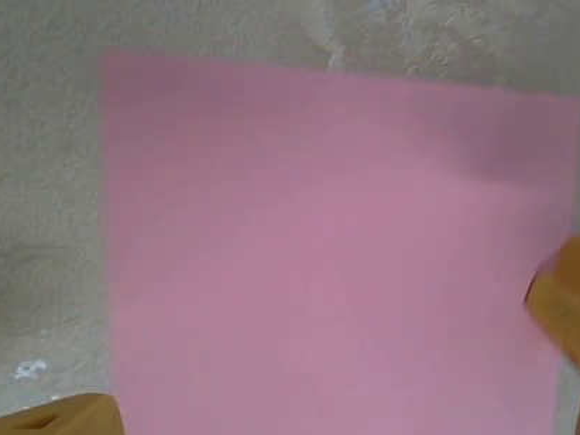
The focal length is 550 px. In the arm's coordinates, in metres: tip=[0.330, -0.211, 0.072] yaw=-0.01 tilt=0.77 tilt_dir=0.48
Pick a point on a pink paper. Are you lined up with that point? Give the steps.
Pink paper: at (328, 239)
Spot straight below the gripper: (199, 329)
Offset right in the image ≈ 0.040 m
Offset up in the image ≈ 0.018 m
Image right, in the arm's axes = (cos(yaw), sin(yaw)) = (cos(-0.01), sin(-0.01)) = (1.000, -0.010)
Image up, in the arm's axes = (-sin(yaw), cos(yaw)) = (0.010, 1.000)
Move = offset right × image right + offset up × image up = 0.040 × (1.000, -0.010) + 0.018 × (0.010, 1.000) = (0.040, 0.018) m
Goal = tip + move = (0.330, -0.211) + (0.040, 0.018) = (0.370, -0.193) m
Distance to move = √(0.040² + 0.018²) = 0.044 m
Lined up (within 0.02 m)? 0.044 ≥ 0.02, so no
